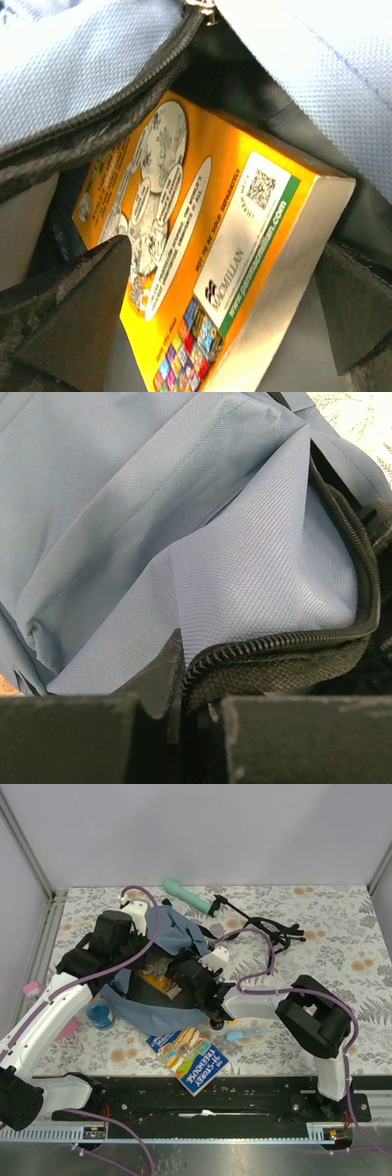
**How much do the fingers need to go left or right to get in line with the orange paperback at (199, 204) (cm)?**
left 0.9 centimetres

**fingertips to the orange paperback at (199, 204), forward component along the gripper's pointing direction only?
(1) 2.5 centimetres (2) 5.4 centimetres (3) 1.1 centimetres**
(3) 1.1 centimetres

